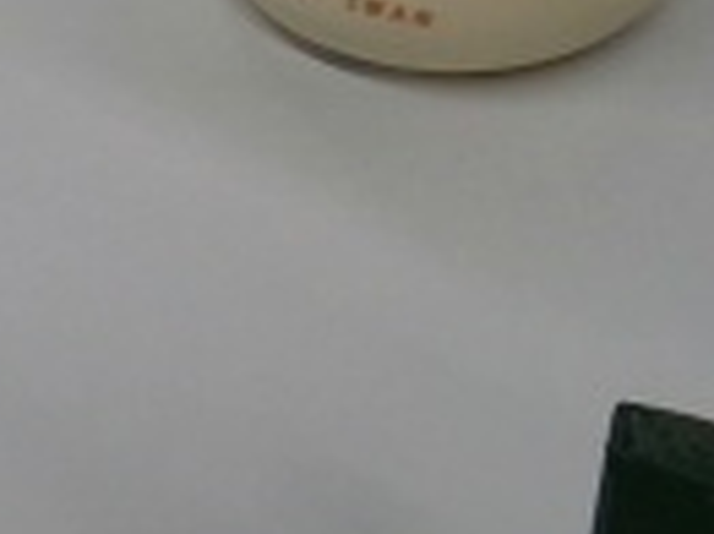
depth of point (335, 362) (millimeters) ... 211
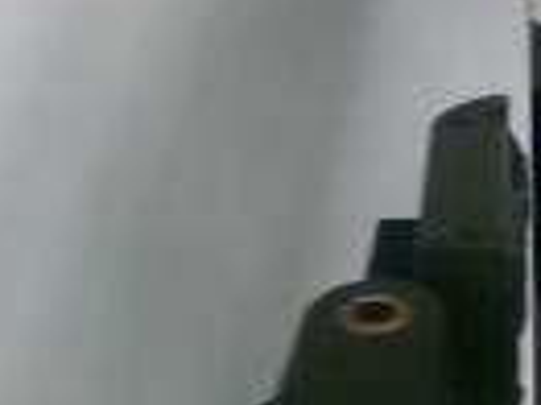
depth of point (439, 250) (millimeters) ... 78
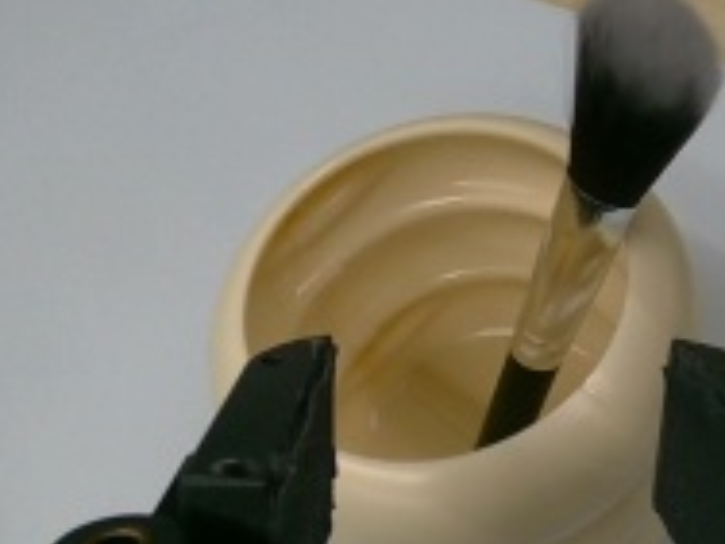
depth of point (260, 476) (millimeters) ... 76
